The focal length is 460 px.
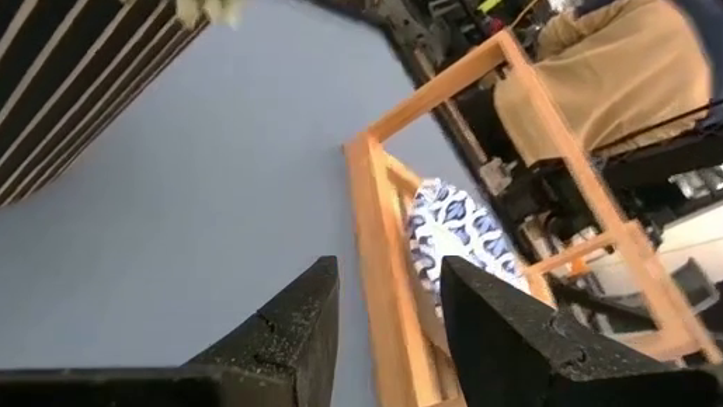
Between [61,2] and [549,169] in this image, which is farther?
[549,169]

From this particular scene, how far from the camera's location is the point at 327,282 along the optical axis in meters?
0.09

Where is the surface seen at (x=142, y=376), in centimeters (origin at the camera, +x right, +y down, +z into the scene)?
(-1.7, 1.4, 3.5)

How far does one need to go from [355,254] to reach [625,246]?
175 millimetres

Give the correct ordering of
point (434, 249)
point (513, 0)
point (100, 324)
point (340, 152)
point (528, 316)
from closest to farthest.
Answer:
1. point (528, 316)
2. point (100, 324)
3. point (434, 249)
4. point (340, 152)
5. point (513, 0)

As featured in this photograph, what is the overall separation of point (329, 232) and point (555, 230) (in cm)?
53.1

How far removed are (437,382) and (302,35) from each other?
348mm

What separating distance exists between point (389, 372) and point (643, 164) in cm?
51.5

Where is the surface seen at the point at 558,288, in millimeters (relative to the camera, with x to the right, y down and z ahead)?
(291, 126, 681)

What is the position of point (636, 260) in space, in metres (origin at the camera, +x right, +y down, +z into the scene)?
(0.132, 0.027, 0.221)

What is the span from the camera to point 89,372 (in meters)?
0.04

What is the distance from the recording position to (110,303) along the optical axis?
18.1cm

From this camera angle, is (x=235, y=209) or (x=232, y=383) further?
(x=235, y=209)

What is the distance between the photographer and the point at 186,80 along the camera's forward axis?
0.28 m

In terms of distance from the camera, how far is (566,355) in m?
0.06

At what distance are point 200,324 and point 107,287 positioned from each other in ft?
0.15

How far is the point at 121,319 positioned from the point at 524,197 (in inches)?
25.84

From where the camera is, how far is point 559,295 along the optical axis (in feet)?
2.24

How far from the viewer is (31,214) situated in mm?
173

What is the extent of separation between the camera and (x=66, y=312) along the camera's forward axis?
166mm

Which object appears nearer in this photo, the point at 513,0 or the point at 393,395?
the point at 393,395

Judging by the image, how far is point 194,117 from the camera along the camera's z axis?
0.899 ft

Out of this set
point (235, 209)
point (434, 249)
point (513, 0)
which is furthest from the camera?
point (513, 0)
